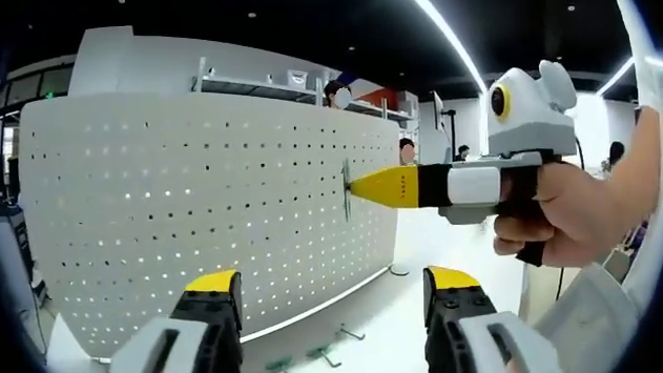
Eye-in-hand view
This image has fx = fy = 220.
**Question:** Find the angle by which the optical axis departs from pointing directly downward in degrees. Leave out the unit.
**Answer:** 81

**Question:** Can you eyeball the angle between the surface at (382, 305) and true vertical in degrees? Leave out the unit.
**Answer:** 90

